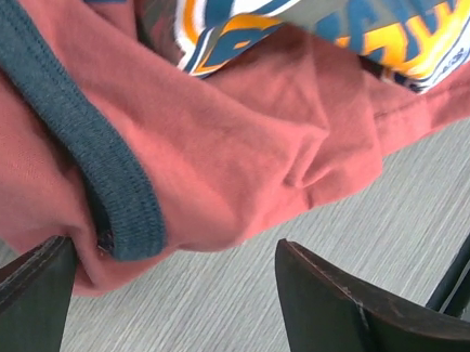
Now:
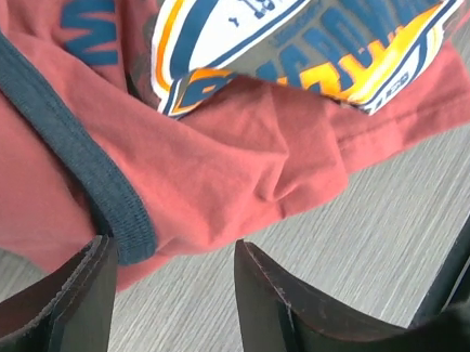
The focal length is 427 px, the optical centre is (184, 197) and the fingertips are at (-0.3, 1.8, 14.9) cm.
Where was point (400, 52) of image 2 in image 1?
[461, 21]
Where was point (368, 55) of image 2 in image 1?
[435, 19]
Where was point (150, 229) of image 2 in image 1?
[159, 222]
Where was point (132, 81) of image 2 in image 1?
[144, 27]
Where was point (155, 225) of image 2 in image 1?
[166, 217]
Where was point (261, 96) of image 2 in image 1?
[301, 59]
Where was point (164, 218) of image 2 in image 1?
[178, 207]
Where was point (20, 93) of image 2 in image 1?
out of view
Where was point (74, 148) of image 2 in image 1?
[64, 111]
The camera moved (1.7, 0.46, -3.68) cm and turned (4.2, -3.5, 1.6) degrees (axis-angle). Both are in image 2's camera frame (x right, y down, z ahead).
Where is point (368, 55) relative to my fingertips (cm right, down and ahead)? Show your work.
In image 1: (435, 19)
Lens distortion: small
Without the rotation = (435, 19) rotated by (-4.2, 3.5, -1.6) degrees = (459, 41)
Parallax in x = 459 - 368 = 91 px
Pixels from centre = 459 - 184 = 275 px
Depth = (focal length · move right - pixels from centre · move ahead) / parallax = (427 · 1.7 - 275 · (-3.68)) / 91 = (725.9 - (-1012)) / 91 = 1737.9 / 91 = 19.1 cm
Right of the camera ≈ 8.4 cm
Down from the camera ≈ -6.4 cm
Offset = (right, down, depth) - fingertips = (8.4, -6.4, 19.1) - (-0.3, 1.8, 14.9) = (8.7, -8.2, 4.2) cm
Is that point where the fingertips would close? no
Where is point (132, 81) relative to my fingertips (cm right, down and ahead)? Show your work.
In image 1: (144, 27)
Lens distortion: small
Without the rotation = (144, 27) rotated by (-4.2, 3.5, -1.6) degrees = (167, 64)
Parallax in x = 167 - 132 = 35 px
Pixels from centre = 167 - 184 = -17 px
Depth = (focal length · move right - pixels from centre · move ahead) / parallax = (427 · 1.7 - (-17) · (-3.68)) / 35 = (725.9 - 62.56) / 35 = 663.34 / 35 = 19.0 cm
Right of the camera = (x - centre x) · depth / focal length = (132 - 184) · 19.0 / 427 = -2.3 cm
Down from the camera = (y - centre y) · depth / focal length = (81 - 197) · 19.0 / 427 = -5.2 cm
Offset = (right, down, depth) - fingertips = (-2.3, -5.2, 19.0) - (-0.3, 1.8, 14.9) = (-2.0, -7.0, 4.1) cm
Is that point where the fingertips would close? no
